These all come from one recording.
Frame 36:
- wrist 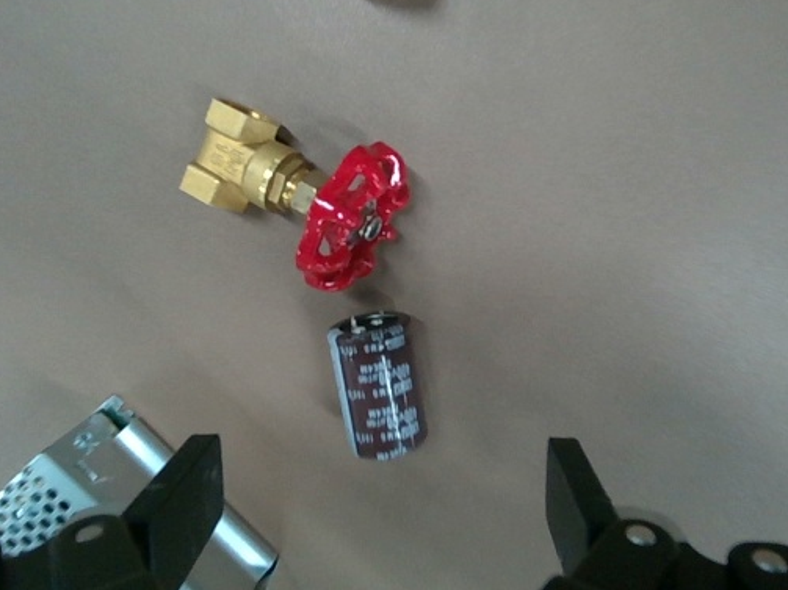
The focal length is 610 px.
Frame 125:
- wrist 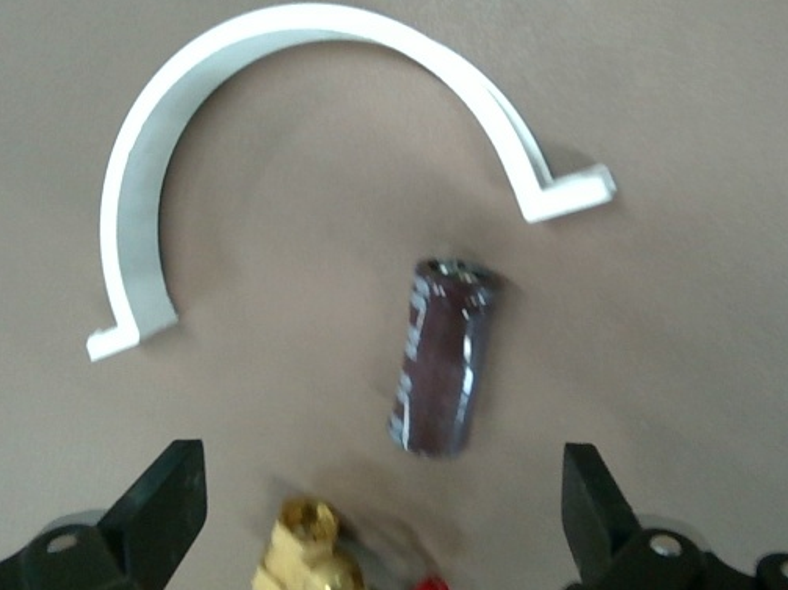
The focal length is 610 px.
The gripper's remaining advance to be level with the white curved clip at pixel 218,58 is 4.9 cm.
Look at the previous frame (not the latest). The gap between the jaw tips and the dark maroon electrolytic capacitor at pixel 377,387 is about 4.9 cm.
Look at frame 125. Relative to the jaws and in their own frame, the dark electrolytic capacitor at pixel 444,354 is 1.7 cm to the right, 2.5 cm up and 3.3 cm forward.
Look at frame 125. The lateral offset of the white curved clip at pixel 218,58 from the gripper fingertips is 5.8 cm to the left.
